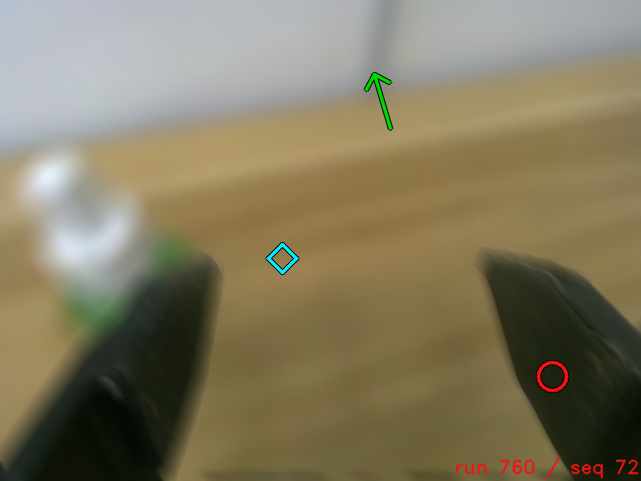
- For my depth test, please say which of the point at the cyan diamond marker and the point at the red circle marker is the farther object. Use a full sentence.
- For the point at the cyan diamond marker versus the point at the red circle marker, the deeper object is the point at the cyan diamond marker.
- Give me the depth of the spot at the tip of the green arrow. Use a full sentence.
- From the lens, the spot at the tip of the green arrow is about 28.2 cm away.
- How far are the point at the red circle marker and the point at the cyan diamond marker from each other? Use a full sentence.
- The point at the cyan diamond marker lies at a distance from the point at the red circle marker of about 11.6 cm.
